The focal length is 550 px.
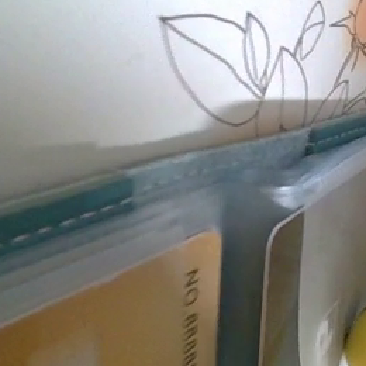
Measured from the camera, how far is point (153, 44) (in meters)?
0.073

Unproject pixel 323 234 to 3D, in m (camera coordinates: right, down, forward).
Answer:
(0.025, 0.009, 0.097)

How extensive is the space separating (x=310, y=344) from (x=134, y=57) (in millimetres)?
65

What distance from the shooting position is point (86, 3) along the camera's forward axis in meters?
0.065

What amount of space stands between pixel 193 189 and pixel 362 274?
61 mm

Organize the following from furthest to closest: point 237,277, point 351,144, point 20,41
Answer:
point 351,144, point 237,277, point 20,41

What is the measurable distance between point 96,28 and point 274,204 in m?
0.036

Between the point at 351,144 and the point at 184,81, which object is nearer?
the point at 184,81

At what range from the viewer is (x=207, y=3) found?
7.8 centimetres

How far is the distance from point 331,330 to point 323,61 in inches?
2.15

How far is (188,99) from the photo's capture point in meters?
0.080

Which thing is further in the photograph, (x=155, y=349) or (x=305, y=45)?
(x=305, y=45)

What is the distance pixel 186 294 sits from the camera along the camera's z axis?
7.5 centimetres

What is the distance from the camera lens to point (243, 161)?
0.285 feet

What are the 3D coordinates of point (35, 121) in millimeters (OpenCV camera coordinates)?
(-16, -7, 64)

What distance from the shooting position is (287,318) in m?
0.093

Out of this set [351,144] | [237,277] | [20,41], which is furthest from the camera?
[351,144]

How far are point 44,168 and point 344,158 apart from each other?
5.5 cm

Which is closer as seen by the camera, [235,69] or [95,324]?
[95,324]

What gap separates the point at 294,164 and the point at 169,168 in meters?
0.027

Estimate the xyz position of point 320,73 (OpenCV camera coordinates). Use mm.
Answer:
(26, -21, 103)

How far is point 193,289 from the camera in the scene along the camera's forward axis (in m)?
0.076

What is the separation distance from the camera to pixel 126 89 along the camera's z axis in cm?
7.2
